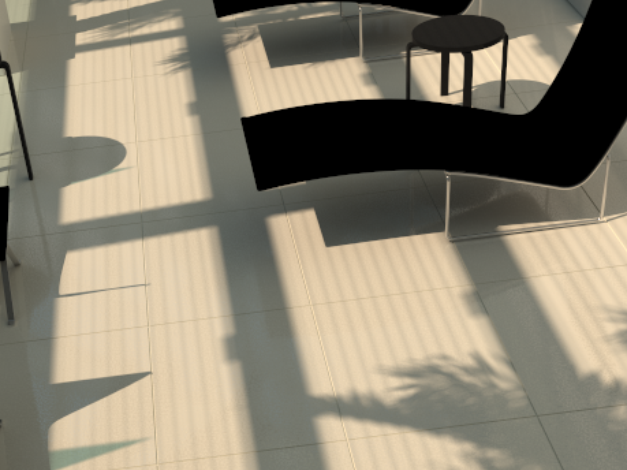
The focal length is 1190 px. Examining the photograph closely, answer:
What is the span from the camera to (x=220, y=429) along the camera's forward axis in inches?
205

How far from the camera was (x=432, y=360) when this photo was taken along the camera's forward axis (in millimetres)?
5585

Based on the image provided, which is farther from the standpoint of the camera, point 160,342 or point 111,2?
point 111,2

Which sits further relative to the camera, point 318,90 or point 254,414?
point 318,90

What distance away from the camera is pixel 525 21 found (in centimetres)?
939

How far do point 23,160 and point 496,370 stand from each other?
12.3 ft

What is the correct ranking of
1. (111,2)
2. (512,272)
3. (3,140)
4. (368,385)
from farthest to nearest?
(111,2), (3,140), (512,272), (368,385)

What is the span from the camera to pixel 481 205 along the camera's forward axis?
6.91 m

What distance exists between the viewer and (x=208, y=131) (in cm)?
805

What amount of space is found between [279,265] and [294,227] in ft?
1.39

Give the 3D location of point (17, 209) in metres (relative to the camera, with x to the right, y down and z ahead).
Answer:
(-1.77, -0.15, 7.25)

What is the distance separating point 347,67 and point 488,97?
1129 mm

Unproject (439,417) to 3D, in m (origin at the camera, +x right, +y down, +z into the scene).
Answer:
(0.55, 0.78, 5.19)

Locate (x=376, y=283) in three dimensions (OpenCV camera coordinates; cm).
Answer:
(32, 25, 623)

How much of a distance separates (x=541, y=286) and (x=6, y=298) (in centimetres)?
270

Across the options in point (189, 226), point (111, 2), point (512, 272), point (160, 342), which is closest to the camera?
point (160, 342)

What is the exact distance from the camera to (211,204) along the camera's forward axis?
7137mm

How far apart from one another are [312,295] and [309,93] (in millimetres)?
2630

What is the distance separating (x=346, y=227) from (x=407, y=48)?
150 centimetres

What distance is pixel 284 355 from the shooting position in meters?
5.69

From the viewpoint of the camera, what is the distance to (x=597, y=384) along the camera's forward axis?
5344mm

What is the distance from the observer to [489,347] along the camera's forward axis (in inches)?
222
